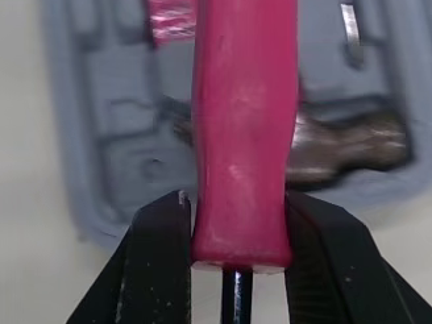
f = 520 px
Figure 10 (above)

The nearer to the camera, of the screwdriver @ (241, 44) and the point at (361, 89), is the screwdriver @ (241, 44).
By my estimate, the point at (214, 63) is 9.9 cm from the camera.
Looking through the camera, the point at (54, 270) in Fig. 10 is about 16.4 cm away.
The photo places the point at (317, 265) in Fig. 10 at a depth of 7.5 cm.
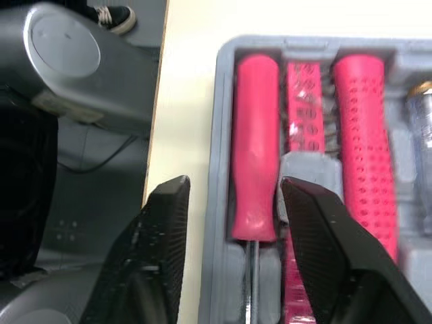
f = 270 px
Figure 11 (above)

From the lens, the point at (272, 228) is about 11.5 cm away.
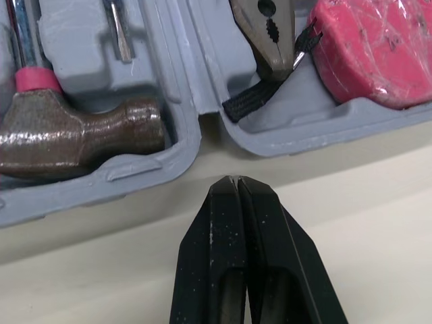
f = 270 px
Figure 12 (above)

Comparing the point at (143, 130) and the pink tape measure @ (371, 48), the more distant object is the pink tape measure @ (371, 48).
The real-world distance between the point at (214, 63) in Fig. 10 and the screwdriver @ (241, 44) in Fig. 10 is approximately 0.6 cm.
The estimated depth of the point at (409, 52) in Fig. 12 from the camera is 10.4 cm.
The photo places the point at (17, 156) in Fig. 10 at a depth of 16.7 cm.
